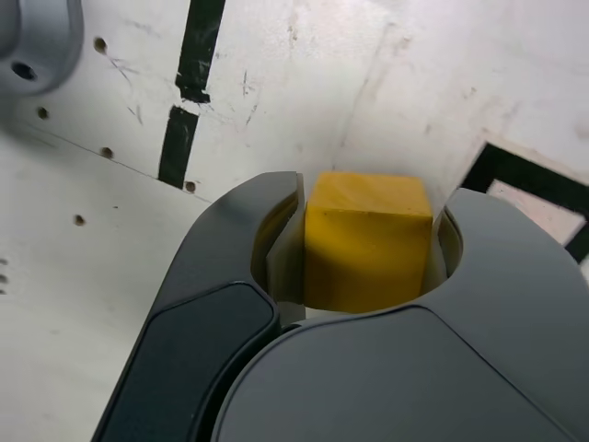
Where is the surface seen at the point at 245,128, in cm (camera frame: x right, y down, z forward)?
(-2.9, -5.9, 22.8)

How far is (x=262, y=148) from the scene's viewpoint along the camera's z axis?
23.2cm

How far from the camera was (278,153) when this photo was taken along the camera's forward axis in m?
0.231

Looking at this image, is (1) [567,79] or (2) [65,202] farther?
(2) [65,202]

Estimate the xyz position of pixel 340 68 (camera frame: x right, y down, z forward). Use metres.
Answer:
(0.028, -0.087, 0.205)

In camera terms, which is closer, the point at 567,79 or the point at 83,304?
the point at 567,79

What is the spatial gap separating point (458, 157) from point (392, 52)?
72mm

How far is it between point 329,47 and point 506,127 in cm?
11.0

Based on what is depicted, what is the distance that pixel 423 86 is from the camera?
0.202 m

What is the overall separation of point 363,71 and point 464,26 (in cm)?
5.5

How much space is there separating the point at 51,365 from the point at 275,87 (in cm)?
35.0

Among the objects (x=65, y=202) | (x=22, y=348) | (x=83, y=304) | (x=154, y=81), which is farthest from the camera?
(x=22, y=348)

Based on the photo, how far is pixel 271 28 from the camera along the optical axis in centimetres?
20.2

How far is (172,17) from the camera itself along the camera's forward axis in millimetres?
208

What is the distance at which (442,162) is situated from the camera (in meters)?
0.217

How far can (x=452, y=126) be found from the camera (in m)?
0.208

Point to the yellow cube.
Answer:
[366, 241]

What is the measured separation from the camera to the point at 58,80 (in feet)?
0.749
